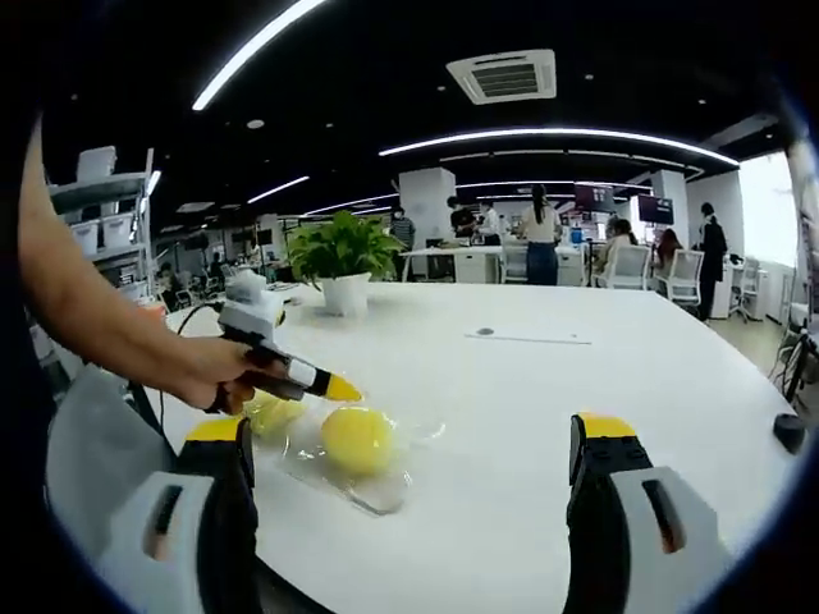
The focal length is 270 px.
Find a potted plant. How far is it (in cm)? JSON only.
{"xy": [339, 252], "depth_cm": 72.1}
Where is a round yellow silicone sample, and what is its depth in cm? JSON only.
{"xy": [356, 434], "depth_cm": 24.3}
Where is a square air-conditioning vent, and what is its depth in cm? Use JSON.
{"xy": [518, 82], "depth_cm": 175.7}
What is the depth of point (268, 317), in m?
0.258
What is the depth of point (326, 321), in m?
0.803
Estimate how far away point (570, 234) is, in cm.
408.1
